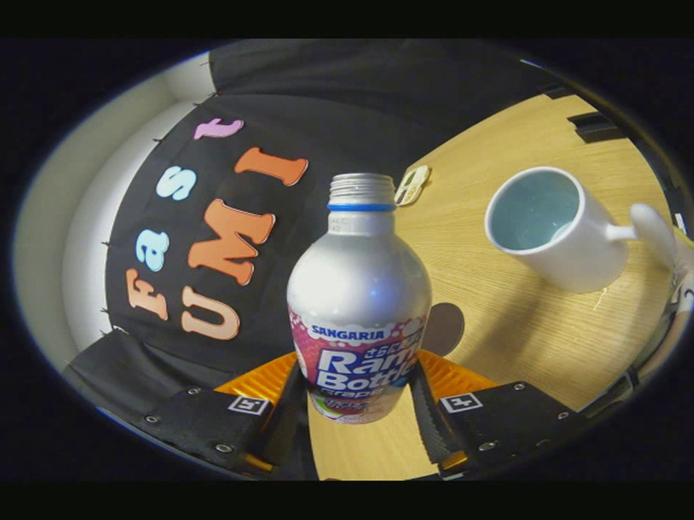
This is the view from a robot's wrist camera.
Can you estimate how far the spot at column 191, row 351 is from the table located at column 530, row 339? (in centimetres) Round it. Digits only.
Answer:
112
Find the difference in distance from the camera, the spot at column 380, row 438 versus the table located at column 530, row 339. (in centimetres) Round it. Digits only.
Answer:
9
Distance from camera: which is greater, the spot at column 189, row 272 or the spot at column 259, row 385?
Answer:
spot at column 189, row 272
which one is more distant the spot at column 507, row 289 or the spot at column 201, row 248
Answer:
spot at column 201, row 248
